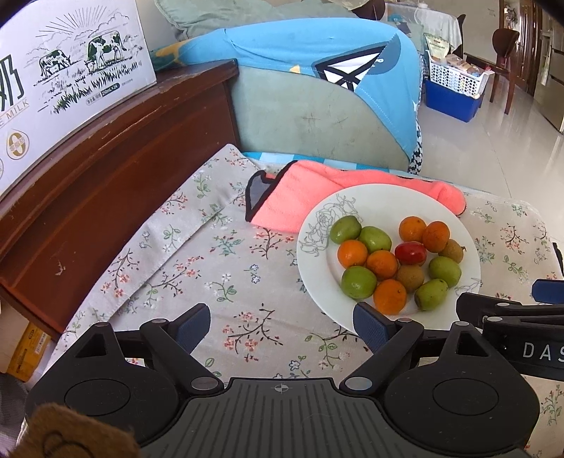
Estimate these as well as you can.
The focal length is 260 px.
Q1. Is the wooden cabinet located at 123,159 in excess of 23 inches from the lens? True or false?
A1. false

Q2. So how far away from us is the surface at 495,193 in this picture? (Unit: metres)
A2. 0.81 metres

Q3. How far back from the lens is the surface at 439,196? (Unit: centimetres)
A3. 29 centimetres

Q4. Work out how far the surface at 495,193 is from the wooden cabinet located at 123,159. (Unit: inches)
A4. 47 inches

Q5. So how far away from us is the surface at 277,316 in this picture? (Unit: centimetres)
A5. 24 centimetres

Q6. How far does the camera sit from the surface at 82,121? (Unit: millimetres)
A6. 224 millimetres

